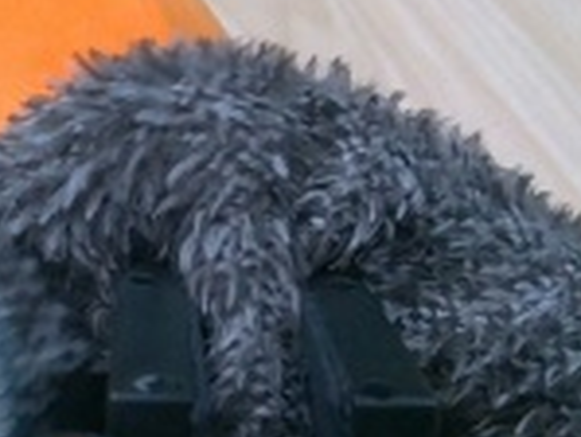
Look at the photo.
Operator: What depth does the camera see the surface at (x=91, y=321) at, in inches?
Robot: 3.6 inches
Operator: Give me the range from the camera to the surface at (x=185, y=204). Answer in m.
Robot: 0.096 meters
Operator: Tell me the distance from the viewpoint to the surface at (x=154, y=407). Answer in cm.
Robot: 7.0 centimeters
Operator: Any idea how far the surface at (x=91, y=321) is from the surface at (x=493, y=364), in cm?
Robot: 4.4 centimeters
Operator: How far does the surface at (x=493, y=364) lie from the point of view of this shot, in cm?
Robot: 9.5 centimeters
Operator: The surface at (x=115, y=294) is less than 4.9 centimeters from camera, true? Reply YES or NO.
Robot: NO
